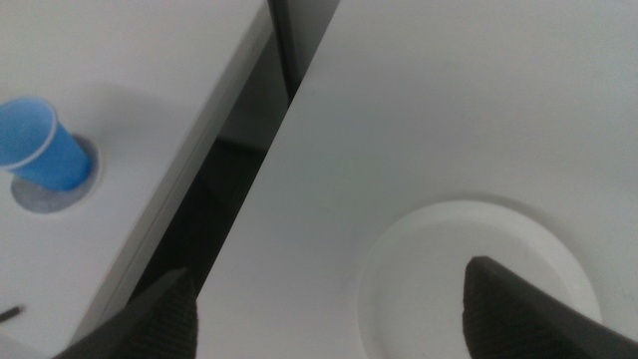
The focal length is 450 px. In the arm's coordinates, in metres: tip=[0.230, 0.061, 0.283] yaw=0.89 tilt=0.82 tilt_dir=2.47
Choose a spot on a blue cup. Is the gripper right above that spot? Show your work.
Blue cup: pixel (45, 150)
Where the gripper would land: below the picture
Offset right in the picture ≈ -0.237 m
Offset up in the picture ≈ 0.171 m
Picture right, in the arm's axes = (cos(yaw), sin(yaw)) = (cos(0.89), sin(0.89)) = (0.629, 0.777)
Picture up, in the arm's axes = (-sin(yaw), cos(yaw)) = (-0.777, 0.629)
Move = offset right × picture right + offset up × picture up = -0.237 × (0.629, 0.777) + 0.171 × (-0.777, 0.629) = (-0.282, -0.077) m
New position = tip + move = (0.230, 0.061) + (-0.282, -0.077) = (-0.052, -0.016) m
Length of the move = √((-0.282)² + (-0.077)²) = 0.292 m
Lined up (within 0.02 m)? 0.292 ≥ 0.02, so no
